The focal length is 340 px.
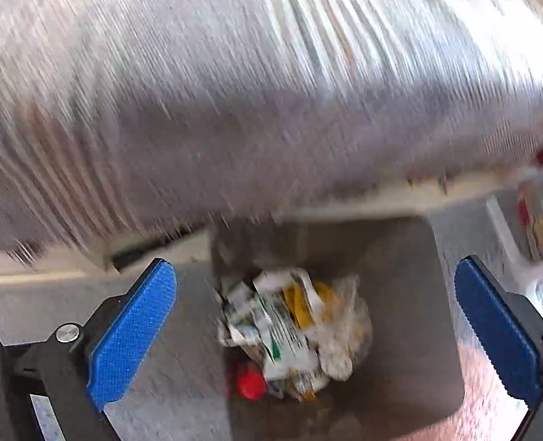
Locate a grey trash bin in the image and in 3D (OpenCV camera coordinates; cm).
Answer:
(407, 307), at (13.1, 9.0, 31.7)

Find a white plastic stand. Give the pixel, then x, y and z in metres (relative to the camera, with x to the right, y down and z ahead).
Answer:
[505, 235], at (0.457, 0.048, 0.567)

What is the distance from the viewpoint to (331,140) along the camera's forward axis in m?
0.166

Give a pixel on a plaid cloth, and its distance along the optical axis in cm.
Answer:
(206, 56), 11.0 cm

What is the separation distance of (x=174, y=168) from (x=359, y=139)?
95mm

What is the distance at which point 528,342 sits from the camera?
0.195 feet

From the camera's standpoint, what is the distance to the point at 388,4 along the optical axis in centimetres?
14.3

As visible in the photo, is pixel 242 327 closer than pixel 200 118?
No

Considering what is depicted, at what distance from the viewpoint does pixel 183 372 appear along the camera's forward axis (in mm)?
398

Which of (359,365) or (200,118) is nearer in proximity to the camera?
(200,118)

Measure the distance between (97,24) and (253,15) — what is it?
0.213 ft

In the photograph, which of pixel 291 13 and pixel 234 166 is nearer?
pixel 291 13

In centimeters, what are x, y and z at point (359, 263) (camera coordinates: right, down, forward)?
(9.7, 5.0, 37.8)

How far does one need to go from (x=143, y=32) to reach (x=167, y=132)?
1.57 inches

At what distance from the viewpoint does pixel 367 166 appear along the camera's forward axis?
0.705 feet

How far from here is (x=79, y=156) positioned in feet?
0.396

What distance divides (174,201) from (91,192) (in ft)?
0.168

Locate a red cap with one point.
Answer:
(252, 385)

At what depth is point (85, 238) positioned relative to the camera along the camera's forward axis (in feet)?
0.674

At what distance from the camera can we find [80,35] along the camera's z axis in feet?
0.336

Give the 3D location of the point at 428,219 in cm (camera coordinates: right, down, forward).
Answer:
(26.9, 0.4, 54.8)
